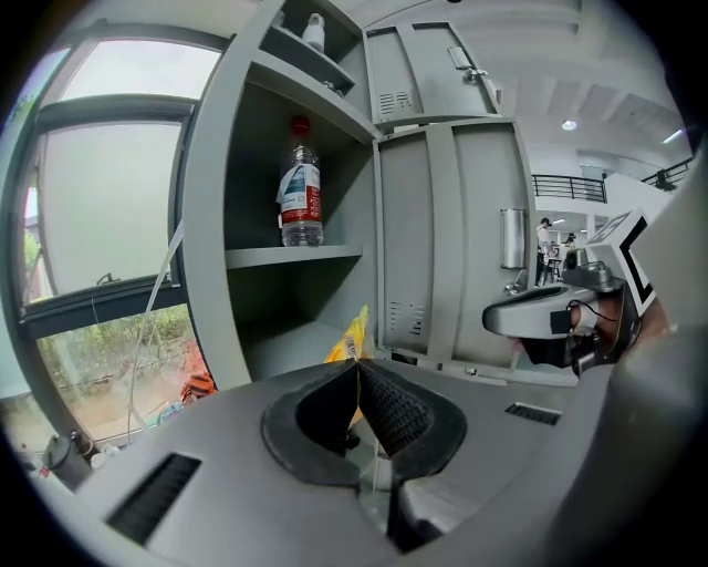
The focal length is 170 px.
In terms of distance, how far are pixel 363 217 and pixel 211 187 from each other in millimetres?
278

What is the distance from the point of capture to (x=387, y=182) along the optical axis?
11.23 inches

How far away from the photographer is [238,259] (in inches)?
6.36

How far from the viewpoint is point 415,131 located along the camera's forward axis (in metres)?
0.223

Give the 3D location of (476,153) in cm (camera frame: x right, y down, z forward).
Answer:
(19.3, -20.4, 19.2)

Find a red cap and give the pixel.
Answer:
(300, 126)

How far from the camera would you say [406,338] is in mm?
312

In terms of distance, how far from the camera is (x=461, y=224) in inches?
8.67

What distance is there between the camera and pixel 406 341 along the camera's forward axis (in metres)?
0.313

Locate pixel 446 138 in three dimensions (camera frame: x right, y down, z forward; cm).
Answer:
(14.8, -23.0, 20.1)

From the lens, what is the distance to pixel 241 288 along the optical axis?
1.543ft

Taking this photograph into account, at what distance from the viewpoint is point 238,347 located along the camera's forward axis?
0.401 feet

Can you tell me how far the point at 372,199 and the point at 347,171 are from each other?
0.102 m

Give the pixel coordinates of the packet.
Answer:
[350, 337]

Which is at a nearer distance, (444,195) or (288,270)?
(444,195)

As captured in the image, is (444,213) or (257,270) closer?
(444,213)

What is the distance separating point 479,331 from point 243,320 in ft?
2.030

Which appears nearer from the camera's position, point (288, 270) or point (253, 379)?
point (253, 379)

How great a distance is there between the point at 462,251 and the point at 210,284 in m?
0.305
